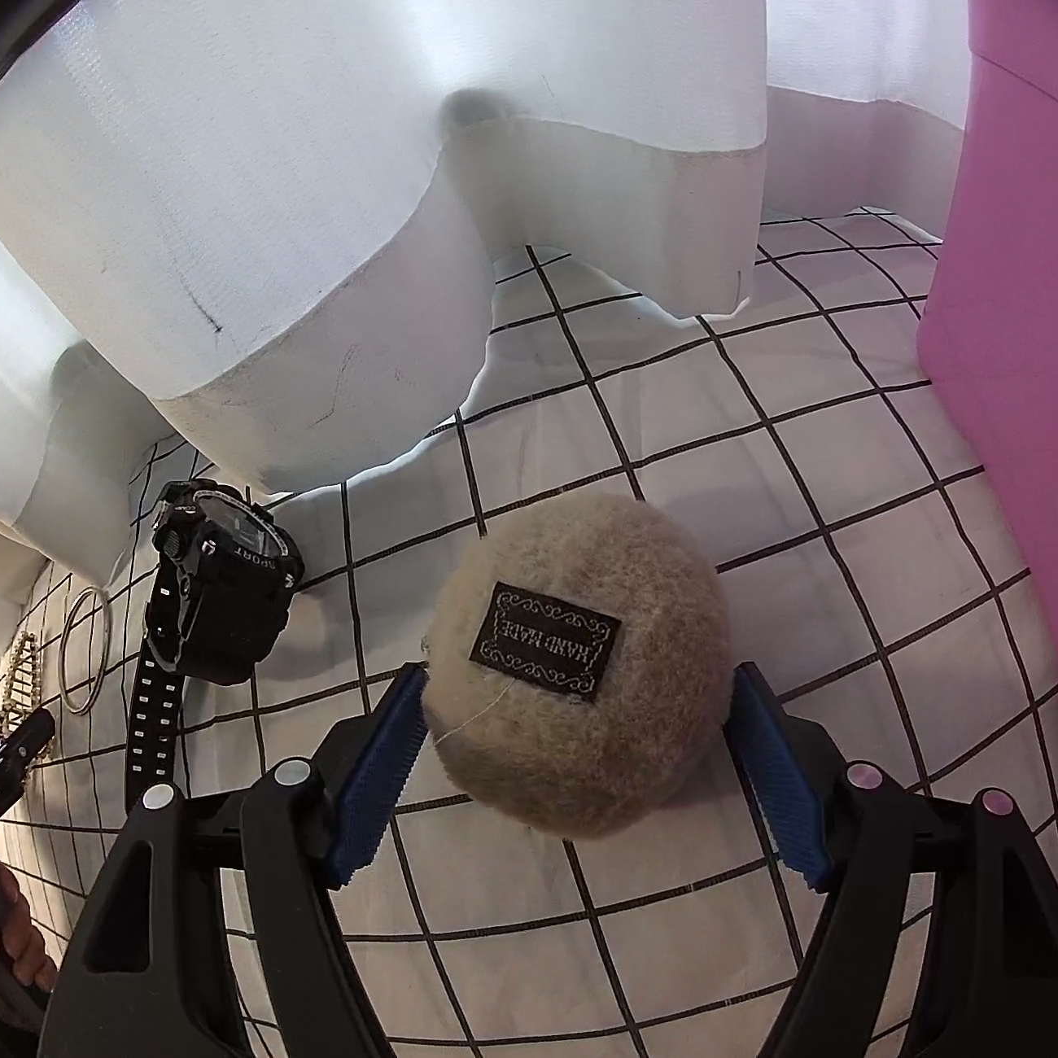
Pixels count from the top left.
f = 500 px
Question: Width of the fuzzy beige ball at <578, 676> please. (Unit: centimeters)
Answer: ~6.2 centimeters

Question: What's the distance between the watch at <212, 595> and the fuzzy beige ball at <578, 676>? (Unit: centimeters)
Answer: ~10.3 centimeters

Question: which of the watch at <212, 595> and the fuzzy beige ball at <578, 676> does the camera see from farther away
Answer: The watch

